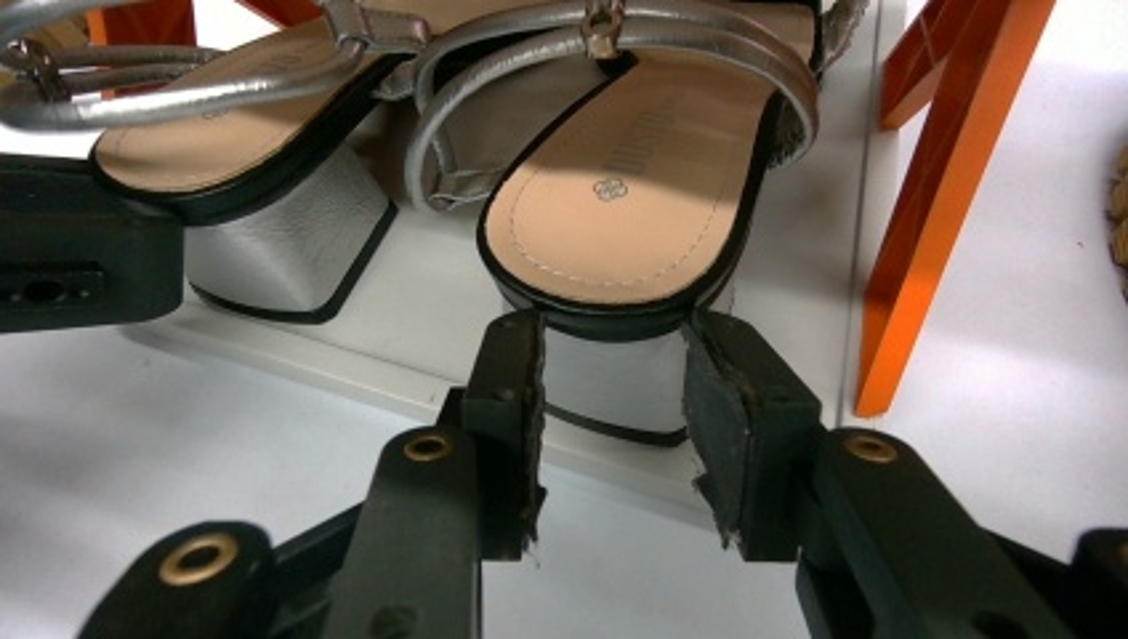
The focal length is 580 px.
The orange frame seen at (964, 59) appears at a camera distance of twelve centimetres.
